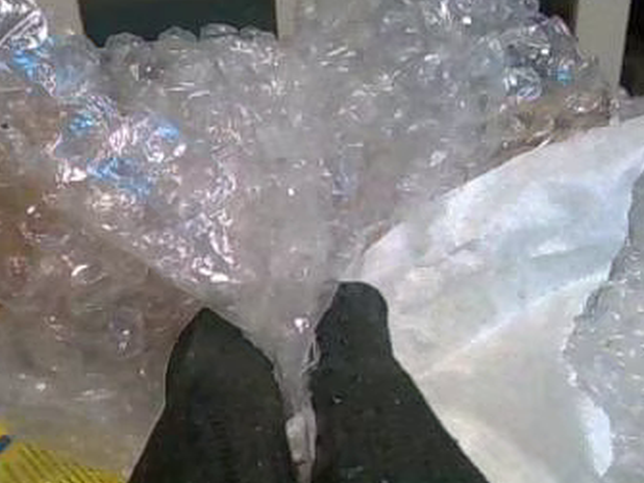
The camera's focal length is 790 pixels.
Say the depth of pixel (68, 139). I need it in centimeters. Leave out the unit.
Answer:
9.4
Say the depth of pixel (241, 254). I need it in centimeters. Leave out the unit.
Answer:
9.3
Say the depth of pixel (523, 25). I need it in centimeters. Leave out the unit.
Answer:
13.1
